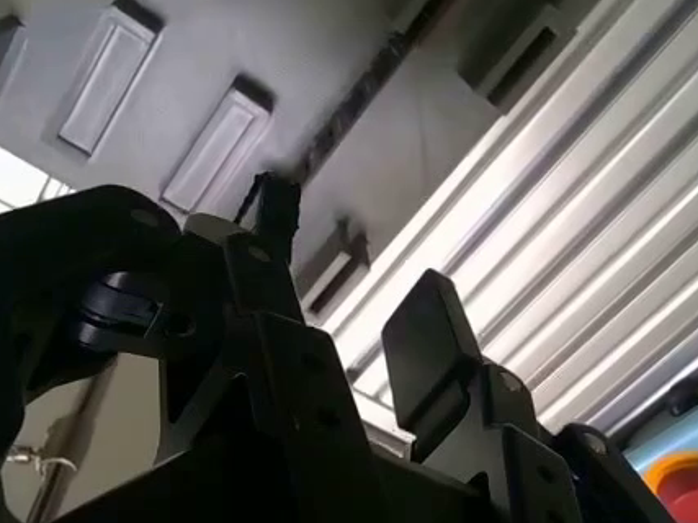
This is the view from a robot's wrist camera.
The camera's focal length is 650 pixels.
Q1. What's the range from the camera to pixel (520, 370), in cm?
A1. 32.3

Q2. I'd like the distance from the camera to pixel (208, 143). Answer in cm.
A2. 24.1

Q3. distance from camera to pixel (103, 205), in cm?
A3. 10.3

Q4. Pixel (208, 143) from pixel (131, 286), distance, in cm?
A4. 15.3

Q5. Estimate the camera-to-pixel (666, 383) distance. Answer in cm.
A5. 33.3

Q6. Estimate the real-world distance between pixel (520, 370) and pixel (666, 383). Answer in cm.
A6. 7.8

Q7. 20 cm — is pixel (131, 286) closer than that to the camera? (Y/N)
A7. Y

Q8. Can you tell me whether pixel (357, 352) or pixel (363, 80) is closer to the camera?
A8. pixel (363, 80)

